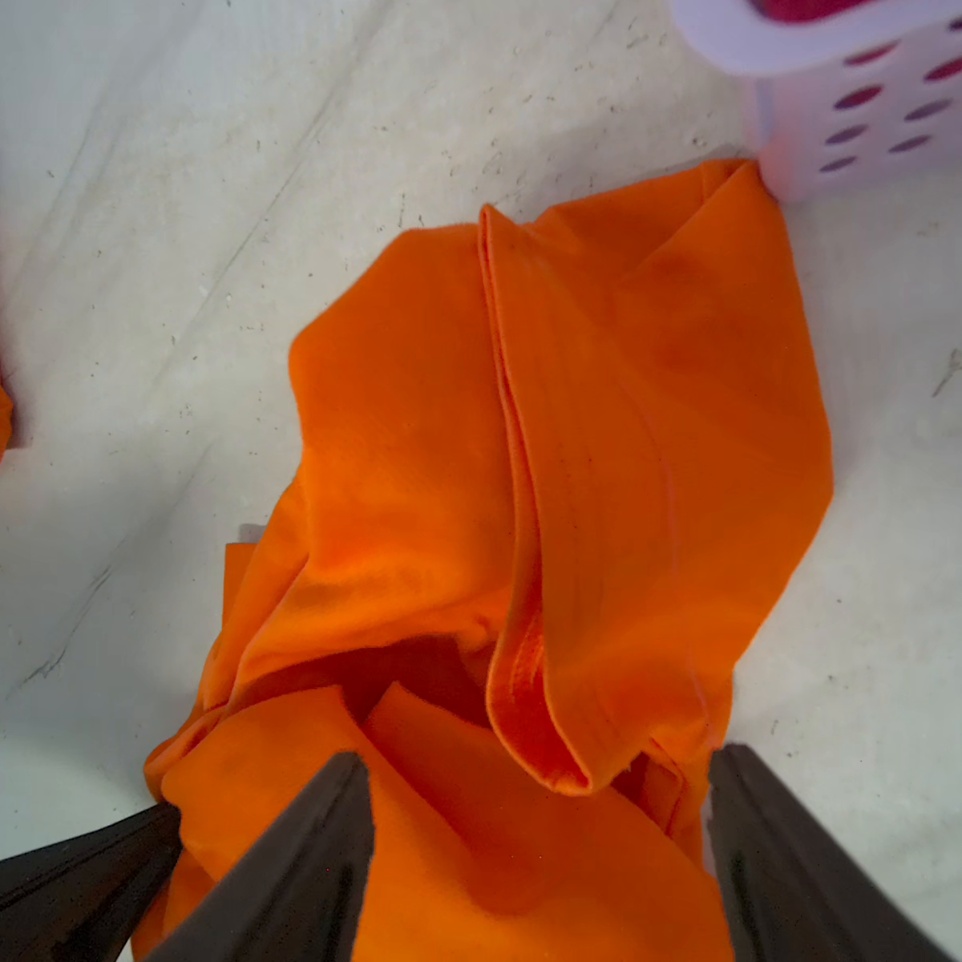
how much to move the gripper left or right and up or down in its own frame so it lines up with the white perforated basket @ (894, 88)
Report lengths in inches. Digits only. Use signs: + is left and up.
-2.6, 4.0
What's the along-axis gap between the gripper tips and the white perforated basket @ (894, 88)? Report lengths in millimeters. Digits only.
58
